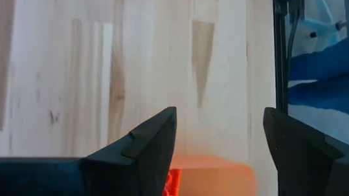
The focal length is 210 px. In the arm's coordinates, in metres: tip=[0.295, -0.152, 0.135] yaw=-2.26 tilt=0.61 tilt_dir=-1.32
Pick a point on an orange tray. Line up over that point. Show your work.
Orange tray: at (210, 180)
Going straight down, the gripper lands at: (164, 112)
Error right in the image ≈ 0.061 m
Error up in the image ≈ -0.086 m
Image right, in the arm's axes = (cos(yaw), sin(yaw)) = (cos(-2.26), sin(-2.26)) = (-0.636, -0.772)
Image up, in the arm's axes = (-sin(yaw), cos(yaw)) = (0.772, -0.636)
Move = error right × image right + error up × image up = 0.061 × (-0.636, -0.772) + (-0.086) × (0.772, -0.636) = (-0.105, 0.008) m
Goal = tip + move = (0.295, -0.152) + (-0.105, 0.008) = (0.190, -0.144) m
Distance to move = √((-0.105)² + 0.008²) = 0.105 m
Lined up before moving (within 0.02 m)? 0.105 ≥ 0.02, so no
